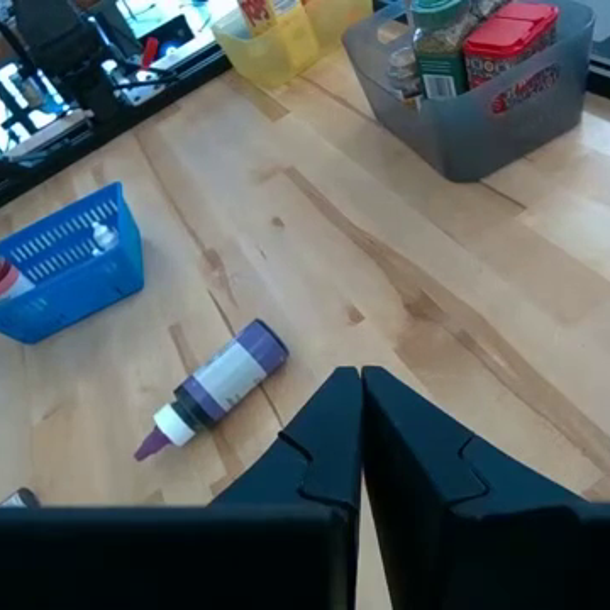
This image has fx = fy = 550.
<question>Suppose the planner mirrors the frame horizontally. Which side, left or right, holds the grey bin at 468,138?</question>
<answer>left</answer>
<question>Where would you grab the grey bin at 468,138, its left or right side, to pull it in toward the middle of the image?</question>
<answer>left</answer>
